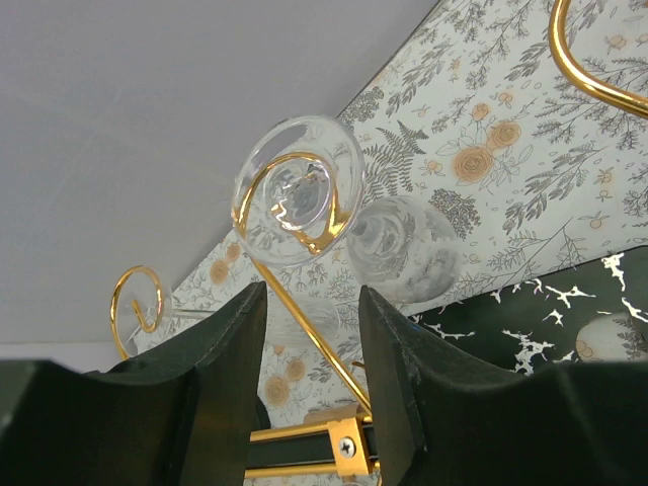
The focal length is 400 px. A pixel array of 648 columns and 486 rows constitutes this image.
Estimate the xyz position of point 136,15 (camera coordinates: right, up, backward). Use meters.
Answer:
(-0.161, 0.207, -0.352)

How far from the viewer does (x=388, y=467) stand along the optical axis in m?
0.09

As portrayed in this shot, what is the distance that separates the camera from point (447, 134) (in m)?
0.44

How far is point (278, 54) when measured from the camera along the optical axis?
1.461ft

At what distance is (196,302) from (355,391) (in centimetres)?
51.7

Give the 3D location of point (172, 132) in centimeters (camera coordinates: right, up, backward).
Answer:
(-16.5, 13.2, -45.6)

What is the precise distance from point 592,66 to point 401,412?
0.43m

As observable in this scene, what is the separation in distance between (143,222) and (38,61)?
230mm

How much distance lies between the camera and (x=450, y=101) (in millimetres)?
444

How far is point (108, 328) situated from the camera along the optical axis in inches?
26.28

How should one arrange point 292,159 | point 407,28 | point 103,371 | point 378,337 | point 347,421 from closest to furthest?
point 378,337 → point 347,421 → point 292,159 → point 407,28 → point 103,371

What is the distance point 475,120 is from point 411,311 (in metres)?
0.21

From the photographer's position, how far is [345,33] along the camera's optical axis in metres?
0.47

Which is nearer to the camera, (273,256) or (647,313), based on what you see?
(273,256)

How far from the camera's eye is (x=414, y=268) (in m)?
0.43

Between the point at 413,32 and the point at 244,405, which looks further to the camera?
the point at 413,32

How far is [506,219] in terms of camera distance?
1.275ft

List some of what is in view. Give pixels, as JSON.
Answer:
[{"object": "clear wine glass", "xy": [335, 218]}]
